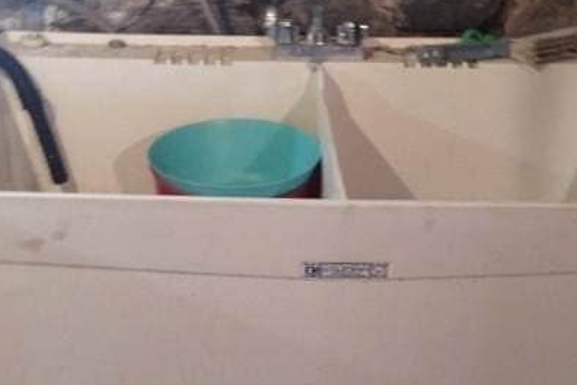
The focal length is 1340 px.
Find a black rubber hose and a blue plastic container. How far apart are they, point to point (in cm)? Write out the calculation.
Black rubber hose: pixel (21, 83), depth ≈ 200.9 cm
Blue plastic container: pixel (235, 159), depth ≈ 207.9 cm
Offset in the image plane ≈ 33.6 cm
Depth offset = 207.9 - 200.9 = 7.0 cm
Total distance = sqrt(offset in the image plane^2 + depth offset^2) = sqrt(33.6^2 + 7.0^2) = 34.3 cm
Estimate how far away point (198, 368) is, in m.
1.69
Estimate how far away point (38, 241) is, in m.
1.61
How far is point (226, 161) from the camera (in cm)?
207.7
